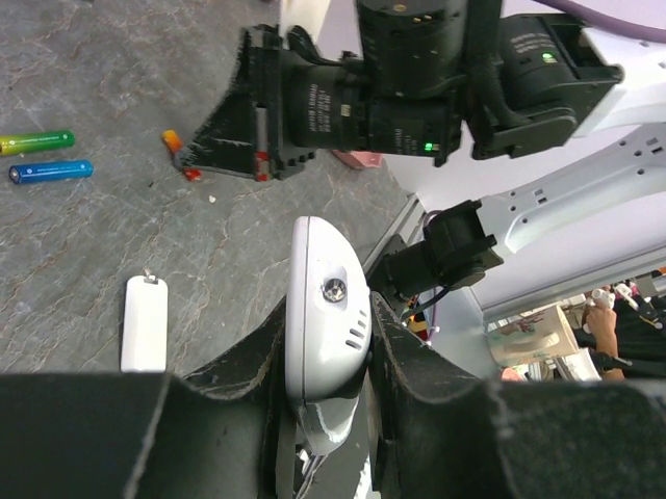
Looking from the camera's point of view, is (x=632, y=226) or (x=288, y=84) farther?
(x=632, y=226)

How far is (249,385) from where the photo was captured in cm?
7.0

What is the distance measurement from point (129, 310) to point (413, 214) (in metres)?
0.587

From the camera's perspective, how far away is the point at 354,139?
0.882ft

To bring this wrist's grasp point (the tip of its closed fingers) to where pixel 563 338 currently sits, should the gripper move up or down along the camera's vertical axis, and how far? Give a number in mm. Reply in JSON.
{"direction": "down", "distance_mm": 130}

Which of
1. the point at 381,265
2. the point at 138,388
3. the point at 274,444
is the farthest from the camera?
the point at 381,265

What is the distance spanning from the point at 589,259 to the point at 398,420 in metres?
0.812

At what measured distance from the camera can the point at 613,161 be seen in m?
0.386

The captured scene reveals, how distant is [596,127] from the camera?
0.908ft

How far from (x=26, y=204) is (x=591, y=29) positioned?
0.356 meters

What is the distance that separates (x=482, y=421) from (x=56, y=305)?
9.51 inches

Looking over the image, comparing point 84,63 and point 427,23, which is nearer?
point 427,23

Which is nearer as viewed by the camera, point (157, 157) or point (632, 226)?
point (157, 157)

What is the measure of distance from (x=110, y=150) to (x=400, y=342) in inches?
10.66

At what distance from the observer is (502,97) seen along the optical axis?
0.779 feet

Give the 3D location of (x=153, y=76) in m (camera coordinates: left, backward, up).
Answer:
(0.160, -0.348, 0.150)

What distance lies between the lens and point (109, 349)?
0.229 metres

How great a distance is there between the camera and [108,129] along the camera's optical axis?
28.9cm

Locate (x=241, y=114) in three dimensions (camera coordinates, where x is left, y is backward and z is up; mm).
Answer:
(69, -287, 96)

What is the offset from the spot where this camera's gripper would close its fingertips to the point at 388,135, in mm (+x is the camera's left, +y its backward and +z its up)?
(-34, -112, 93)

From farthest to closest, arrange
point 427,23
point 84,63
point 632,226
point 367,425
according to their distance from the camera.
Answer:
point 632,226 > point 367,425 > point 84,63 > point 427,23

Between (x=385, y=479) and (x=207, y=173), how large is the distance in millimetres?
315

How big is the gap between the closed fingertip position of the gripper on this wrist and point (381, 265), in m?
0.386

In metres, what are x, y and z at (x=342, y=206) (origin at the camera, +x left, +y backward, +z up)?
(-0.004, -0.537, 0.058)

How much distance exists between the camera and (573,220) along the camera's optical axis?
415mm

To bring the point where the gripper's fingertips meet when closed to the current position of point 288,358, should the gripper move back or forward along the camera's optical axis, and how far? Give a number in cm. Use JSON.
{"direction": "back", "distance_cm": 6.0}

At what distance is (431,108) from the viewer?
24.4cm
